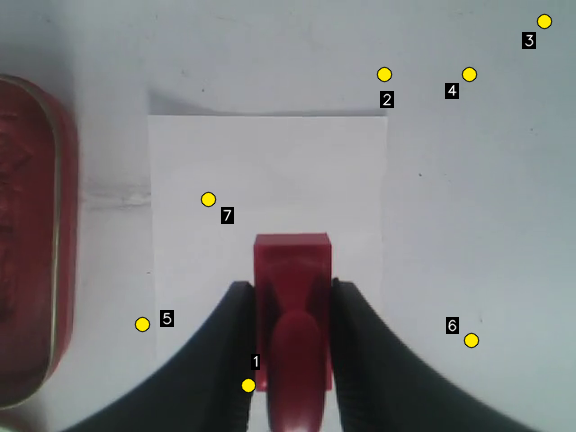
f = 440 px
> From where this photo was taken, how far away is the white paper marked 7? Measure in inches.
7.8 in
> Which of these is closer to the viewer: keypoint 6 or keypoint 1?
Keypoint 1
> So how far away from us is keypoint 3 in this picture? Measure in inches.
7.9 in
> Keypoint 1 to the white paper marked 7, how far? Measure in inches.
4.3 in
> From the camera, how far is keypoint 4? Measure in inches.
7.9 in
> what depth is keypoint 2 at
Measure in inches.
7.8 in
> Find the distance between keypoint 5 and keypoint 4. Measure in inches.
7.3 in
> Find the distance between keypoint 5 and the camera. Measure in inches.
8.0 in
